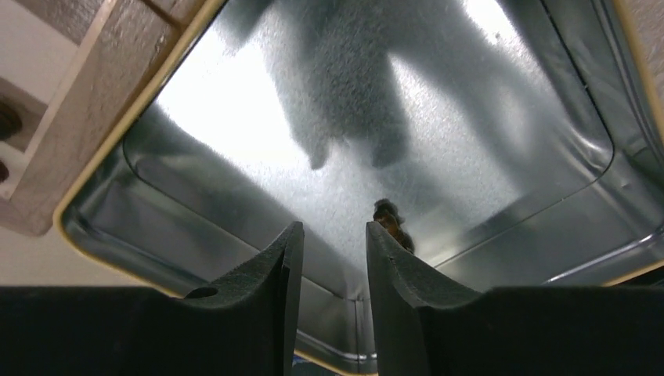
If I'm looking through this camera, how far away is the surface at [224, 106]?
around 14.9 cm
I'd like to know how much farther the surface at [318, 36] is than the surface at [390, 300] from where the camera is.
around 5.0 cm
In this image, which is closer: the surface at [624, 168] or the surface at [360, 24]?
the surface at [360, 24]
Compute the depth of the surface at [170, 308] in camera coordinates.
around 3.8 cm
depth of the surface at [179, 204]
around 18.3 cm
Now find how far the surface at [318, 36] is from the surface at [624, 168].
around 15.1 cm
